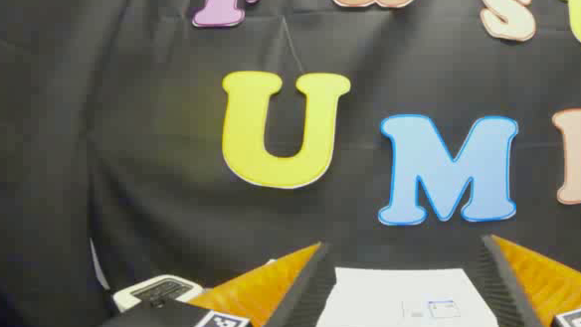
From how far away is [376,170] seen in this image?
77.9 centimetres

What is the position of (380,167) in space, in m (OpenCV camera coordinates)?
(0.224, 0.014, 0.777)

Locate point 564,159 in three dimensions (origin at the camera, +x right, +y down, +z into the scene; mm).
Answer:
(737, 28, 639)

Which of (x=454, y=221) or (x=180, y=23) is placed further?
(x=180, y=23)

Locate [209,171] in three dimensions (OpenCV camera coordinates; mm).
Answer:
(-224, 32, 855)

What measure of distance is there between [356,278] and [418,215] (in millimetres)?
253

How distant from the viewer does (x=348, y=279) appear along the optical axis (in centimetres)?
64.1

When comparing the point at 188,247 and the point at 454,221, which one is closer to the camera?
the point at 454,221

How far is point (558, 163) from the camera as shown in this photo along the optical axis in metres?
0.644

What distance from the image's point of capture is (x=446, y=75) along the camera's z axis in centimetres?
73.4

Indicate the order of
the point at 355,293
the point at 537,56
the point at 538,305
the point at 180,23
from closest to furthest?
the point at 538,305 → the point at 355,293 → the point at 537,56 → the point at 180,23

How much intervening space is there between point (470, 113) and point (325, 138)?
1.267 ft

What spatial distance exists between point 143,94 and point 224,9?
0.391 meters

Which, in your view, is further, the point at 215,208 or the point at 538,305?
the point at 215,208

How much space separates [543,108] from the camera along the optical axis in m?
0.659

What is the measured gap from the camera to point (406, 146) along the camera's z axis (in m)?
0.752

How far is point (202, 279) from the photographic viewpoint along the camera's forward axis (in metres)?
0.852

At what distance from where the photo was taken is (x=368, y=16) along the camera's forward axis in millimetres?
789

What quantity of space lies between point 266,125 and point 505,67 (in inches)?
27.34

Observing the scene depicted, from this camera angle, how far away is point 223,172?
848 millimetres

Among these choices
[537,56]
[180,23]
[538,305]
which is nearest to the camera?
[538,305]

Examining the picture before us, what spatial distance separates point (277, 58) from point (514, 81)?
2.233 ft

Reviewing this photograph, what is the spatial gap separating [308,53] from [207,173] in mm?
463
